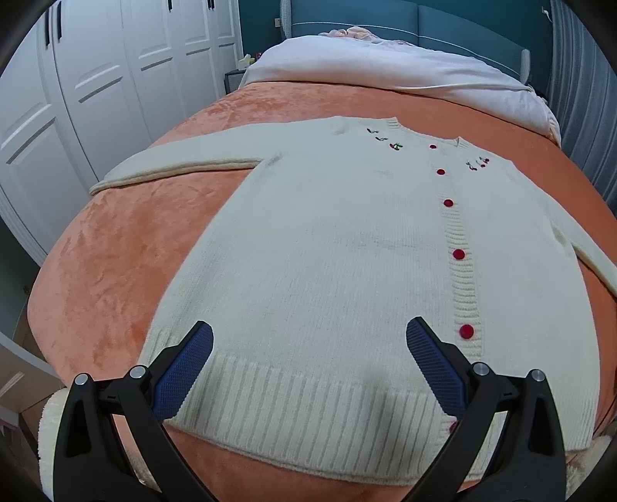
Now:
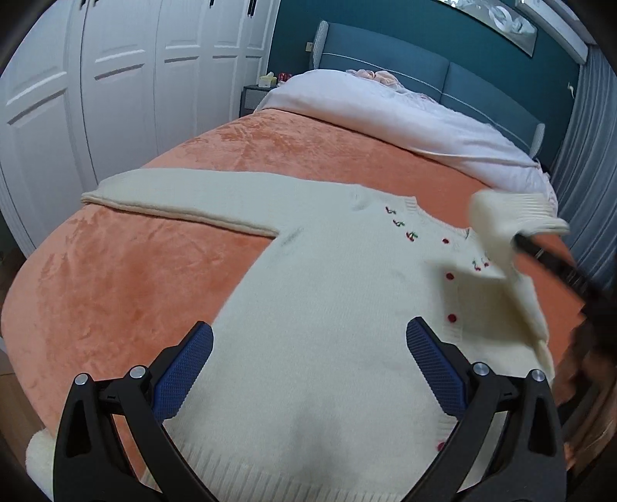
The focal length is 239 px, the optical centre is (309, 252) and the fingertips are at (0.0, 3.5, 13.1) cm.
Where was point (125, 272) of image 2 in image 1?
[132, 224]
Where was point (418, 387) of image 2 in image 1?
[420, 264]
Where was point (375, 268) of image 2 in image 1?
[358, 170]
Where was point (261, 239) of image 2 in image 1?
[249, 170]
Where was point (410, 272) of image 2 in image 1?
[397, 171]
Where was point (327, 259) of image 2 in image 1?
[310, 169]
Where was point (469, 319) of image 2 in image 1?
[468, 202]
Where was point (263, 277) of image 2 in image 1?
[249, 190]
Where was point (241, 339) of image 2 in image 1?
[230, 239]
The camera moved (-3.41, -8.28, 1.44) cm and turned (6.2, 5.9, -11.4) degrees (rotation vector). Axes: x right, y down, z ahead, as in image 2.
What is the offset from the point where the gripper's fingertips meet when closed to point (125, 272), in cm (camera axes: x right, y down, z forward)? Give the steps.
Same point in image 1: (132, 224)
Lens distortion: too large to triangulate
Depth ≈ 21.5 cm
Right of the camera ≈ -21.3 cm
Down from the camera ≈ 2.3 cm
Offset = (right, down, depth) − fingertips = (-21.3, 2.3, 21.5) − (0.0, 3.5, 13.1) = (-21.3, -1.2, 8.4) cm
Would the fingertips close on that exact spot? no
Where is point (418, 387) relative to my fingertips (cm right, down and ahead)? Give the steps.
Same point in image 1: (420, 264)
Lens distortion: too large to triangulate
Depth ≈ 18.7 cm
Right of the camera ≈ 10.7 cm
Down from the camera ≈ 13.2 cm
Offset = (right, down, depth) − fingertips = (10.7, 13.2, 18.7) − (0.0, 3.5, 13.1) = (10.7, 9.7, 5.6) cm
Would the fingertips close on that exact spot? no
